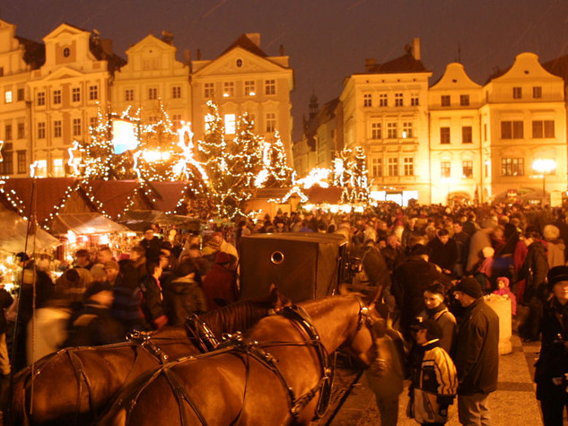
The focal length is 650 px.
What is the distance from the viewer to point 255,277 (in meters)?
7.92

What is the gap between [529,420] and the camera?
264 inches

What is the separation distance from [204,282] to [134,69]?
44798mm

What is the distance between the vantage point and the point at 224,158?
28.8 metres

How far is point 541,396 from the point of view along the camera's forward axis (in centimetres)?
468

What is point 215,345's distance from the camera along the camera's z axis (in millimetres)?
4765

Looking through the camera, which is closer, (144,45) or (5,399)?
(5,399)

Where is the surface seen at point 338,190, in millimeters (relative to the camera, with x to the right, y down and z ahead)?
(2898, -1191, 34823)

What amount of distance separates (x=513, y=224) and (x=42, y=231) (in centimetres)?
988

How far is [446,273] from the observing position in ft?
34.3

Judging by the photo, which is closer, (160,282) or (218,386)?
(218,386)

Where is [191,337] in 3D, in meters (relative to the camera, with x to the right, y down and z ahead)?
(-0.73, 0.98, 5.07)

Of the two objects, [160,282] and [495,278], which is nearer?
[160,282]

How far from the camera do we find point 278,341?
4.36 metres

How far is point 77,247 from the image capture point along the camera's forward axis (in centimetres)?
1476

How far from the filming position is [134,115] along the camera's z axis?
121ft

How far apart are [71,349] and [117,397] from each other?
1163mm

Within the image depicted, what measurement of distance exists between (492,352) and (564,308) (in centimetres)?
65

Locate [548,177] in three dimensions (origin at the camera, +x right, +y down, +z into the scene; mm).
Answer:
(20595, -2785, 52022)

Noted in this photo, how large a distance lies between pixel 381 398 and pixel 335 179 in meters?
44.6

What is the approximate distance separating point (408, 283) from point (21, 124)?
5052 cm

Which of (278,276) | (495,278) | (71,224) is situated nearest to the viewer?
(278,276)

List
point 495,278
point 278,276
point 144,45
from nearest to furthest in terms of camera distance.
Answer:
point 278,276 → point 495,278 → point 144,45
